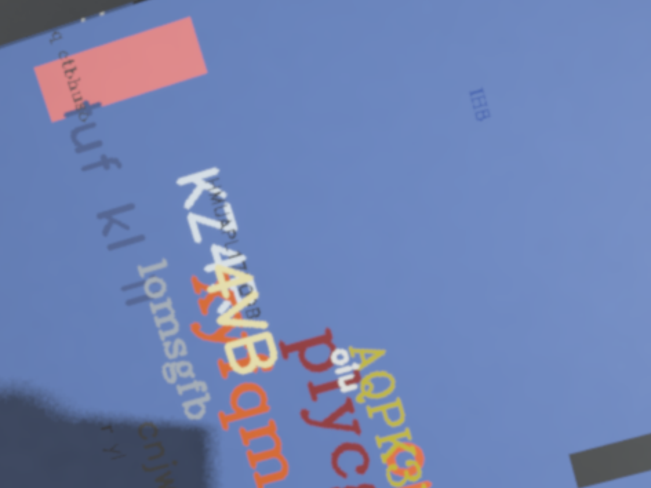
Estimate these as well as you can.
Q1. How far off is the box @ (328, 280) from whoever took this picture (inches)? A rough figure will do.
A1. 6 inches.

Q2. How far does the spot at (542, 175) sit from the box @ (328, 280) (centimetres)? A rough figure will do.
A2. 5 centimetres.

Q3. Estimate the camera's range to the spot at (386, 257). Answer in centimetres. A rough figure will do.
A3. 15 centimetres.

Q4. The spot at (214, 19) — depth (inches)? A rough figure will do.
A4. 6 inches.

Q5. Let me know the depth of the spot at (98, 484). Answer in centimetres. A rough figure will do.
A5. 15 centimetres.

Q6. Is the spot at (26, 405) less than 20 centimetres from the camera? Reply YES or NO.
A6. YES.

